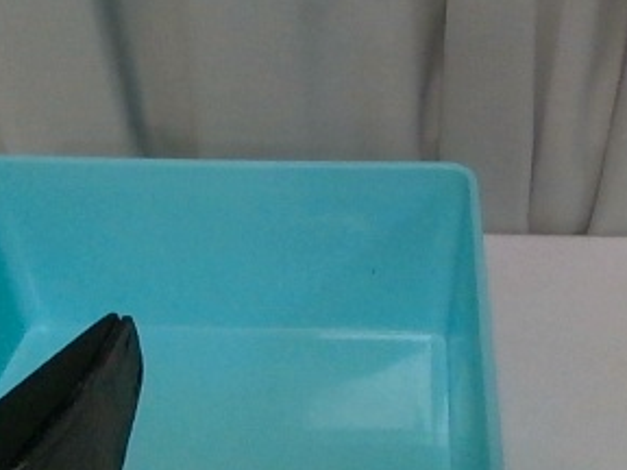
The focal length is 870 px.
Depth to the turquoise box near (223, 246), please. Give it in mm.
Roughly 445mm.

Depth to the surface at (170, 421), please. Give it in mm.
Roughly 431mm.

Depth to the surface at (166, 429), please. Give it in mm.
Roughly 427mm.

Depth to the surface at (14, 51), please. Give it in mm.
Roughly 457mm.

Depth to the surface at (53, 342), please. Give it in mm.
Roughly 479mm.

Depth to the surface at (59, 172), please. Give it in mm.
Roughly 430mm.

